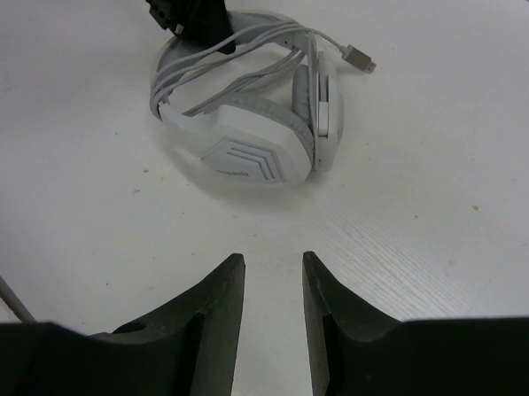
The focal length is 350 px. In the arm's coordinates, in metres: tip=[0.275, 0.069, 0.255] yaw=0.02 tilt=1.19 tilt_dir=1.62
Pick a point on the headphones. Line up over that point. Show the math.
Headphones: pixel (254, 141)
Where the gripper would land: (297, 301)
Gap right in the image ≈ -0.029 m
Gap up in the image ≈ 0.125 m
Image right, in the arm's axes = (cos(yaw), sin(yaw)) = (cos(0.02), sin(0.02)) = (1.000, 0.020)
Image up, in the arm's axes = (-sin(yaw), cos(yaw)) = (-0.020, 1.000)
Move = gap right × image right + gap up × image up = -0.029 × (1.000, 0.020) + 0.125 × (-0.020, 1.000) = (-0.032, 0.124) m
Target = tip + move = (0.275, 0.069) + (-0.032, 0.124) = (0.243, 0.193) m
Length of the move = √((-0.032)² + 0.124²) = 0.128 m
Lined up before moving (within 0.02 m)? 0.128 ≥ 0.02, so no
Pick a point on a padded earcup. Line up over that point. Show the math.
Padded earcup: pixel (262, 106)
Where the gripper would land: (297, 301)
Gap right in the image ≈ -0.021 m
Gap up in the image ≈ 0.152 m
Image right, in the arm's axes = (cos(yaw), sin(yaw)) = (cos(0.02), sin(0.02)) = (1.000, 0.020)
Image up, in the arm's axes = (-sin(yaw), cos(yaw)) = (-0.020, 1.000)
Move = gap right × image right + gap up × image up = -0.021 × (1.000, 0.020) + 0.152 × (-0.020, 1.000) = (-0.024, 0.152) m
Target = tip + move = (0.275, 0.069) + (-0.024, 0.152) = (0.251, 0.221) m
Length of the move = √((-0.024)² + 0.152²) = 0.154 m
Lined up before moving (within 0.02 m)? 0.154 ≥ 0.02, so no
